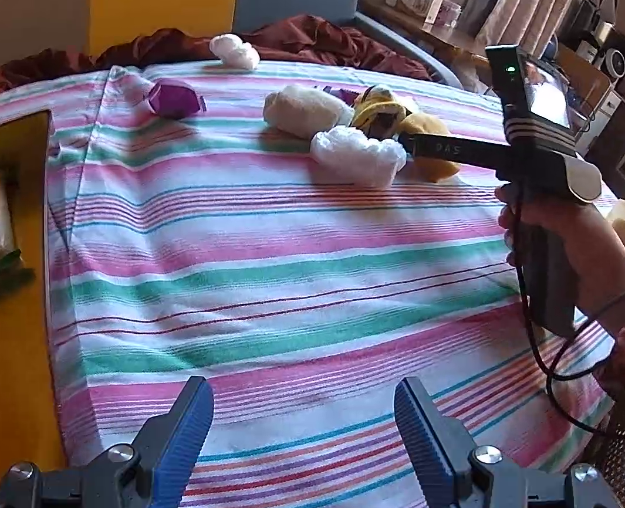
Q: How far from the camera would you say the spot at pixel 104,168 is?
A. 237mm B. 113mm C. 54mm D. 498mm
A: A
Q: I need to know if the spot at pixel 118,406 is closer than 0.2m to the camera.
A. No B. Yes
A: B
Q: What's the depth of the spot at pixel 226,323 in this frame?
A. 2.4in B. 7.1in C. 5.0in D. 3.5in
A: B
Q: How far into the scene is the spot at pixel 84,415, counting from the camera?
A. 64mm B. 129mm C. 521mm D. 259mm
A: B
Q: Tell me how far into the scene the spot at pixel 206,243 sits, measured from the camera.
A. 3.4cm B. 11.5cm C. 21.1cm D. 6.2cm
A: C
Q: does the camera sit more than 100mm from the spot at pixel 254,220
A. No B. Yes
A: B
